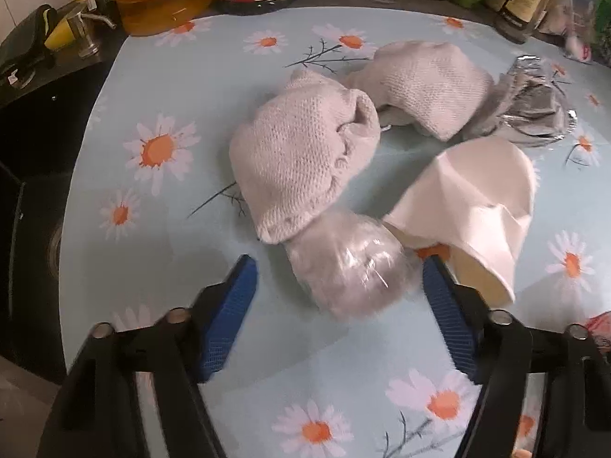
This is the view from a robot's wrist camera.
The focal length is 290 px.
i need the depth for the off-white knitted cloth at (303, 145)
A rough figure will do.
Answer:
12 centimeters
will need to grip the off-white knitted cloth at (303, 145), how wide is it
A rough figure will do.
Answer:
8 centimeters
